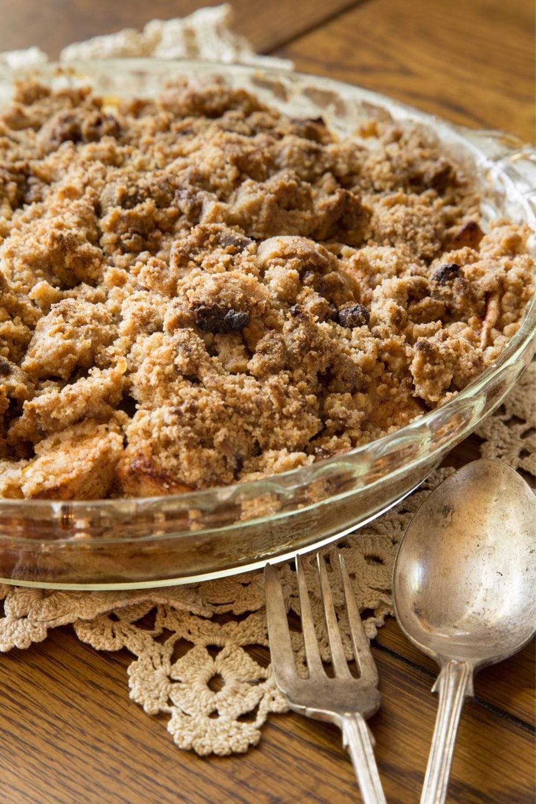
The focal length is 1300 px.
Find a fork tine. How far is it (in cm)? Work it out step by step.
Location: (333, 625)
Opposite edges: (318, 553), (342, 677)
Apparent size = sqrt((342 - 318)^2 + (677 - 553)^2) = 126 px
Physical size: about 3.4 cm
Distance = focal length * physical size / apparent size = 1300 * 3.4 / 126 = 35.1 cm
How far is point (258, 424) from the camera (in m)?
0.361
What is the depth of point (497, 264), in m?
0.414
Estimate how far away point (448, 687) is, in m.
0.340
